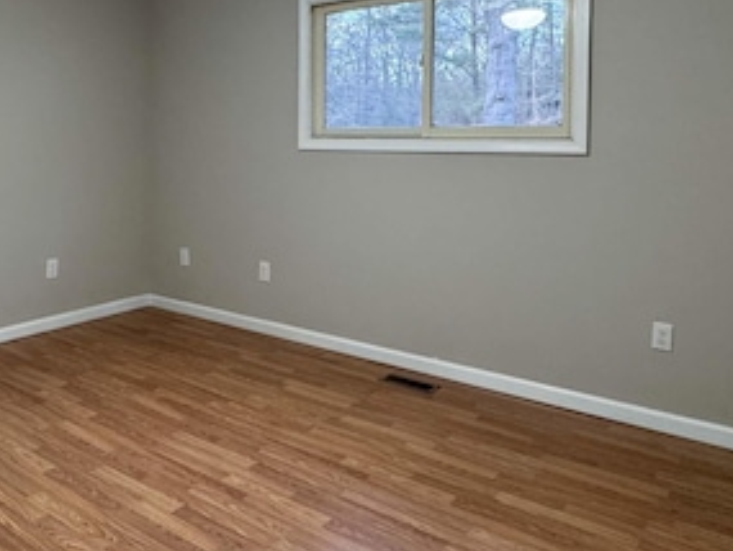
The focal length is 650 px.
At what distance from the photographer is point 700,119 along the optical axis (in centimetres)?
293

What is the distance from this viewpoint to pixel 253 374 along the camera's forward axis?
3.46 meters

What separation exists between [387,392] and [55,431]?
157cm

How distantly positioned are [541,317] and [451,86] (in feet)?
3.93

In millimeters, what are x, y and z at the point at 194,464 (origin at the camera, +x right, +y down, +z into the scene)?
(-680, 702, 2515)

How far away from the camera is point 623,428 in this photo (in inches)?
128

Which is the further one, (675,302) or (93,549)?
(675,302)

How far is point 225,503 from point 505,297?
1727 millimetres

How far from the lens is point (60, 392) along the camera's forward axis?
2990 millimetres

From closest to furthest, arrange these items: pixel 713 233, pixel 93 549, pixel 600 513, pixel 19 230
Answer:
pixel 93 549 < pixel 600 513 < pixel 713 233 < pixel 19 230

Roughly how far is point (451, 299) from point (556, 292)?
1.62ft

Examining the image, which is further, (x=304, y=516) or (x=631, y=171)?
(x=631, y=171)

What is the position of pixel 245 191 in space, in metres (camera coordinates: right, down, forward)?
(-0.80, -0.54, 4.07)

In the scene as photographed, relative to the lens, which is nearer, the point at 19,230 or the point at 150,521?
the point at 150,521

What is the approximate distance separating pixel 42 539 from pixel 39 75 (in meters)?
2.73

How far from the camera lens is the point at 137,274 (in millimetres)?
4485

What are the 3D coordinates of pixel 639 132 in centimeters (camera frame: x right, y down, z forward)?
(109, -64, 304)

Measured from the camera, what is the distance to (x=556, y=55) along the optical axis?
3159 mm

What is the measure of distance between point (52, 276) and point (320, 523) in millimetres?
2524

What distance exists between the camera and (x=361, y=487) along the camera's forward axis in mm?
2517

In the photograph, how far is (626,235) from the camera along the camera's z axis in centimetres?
314

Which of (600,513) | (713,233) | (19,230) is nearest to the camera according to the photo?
(600,513)

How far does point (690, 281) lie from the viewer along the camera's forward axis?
3.07 meters
